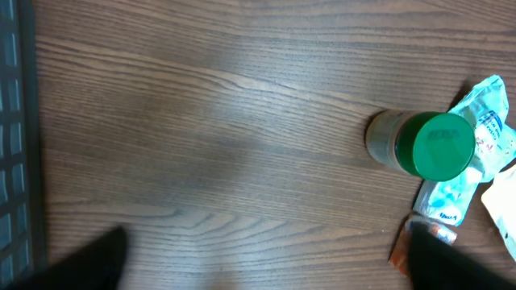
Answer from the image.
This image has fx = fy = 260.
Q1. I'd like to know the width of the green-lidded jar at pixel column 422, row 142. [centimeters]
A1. around 6.1 cm

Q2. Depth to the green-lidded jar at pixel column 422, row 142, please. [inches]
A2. around 9.4 in

